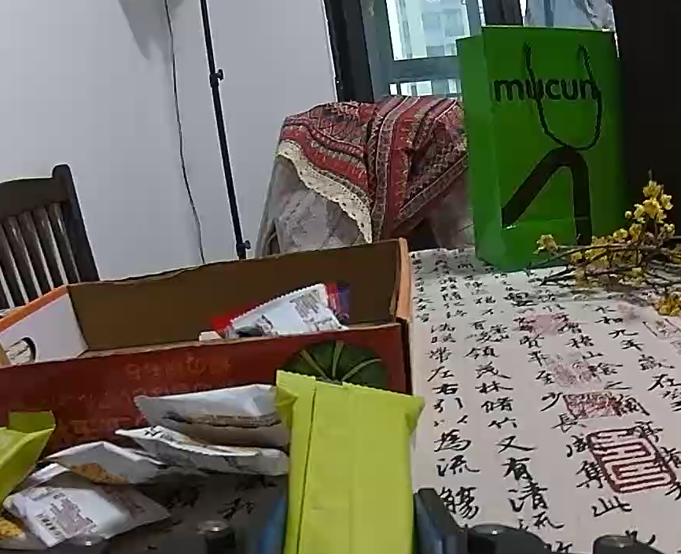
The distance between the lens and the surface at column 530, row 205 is 60.8 cm.
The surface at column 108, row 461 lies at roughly 25.3 cm from the camera.
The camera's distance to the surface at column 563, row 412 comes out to 30.4 cm.
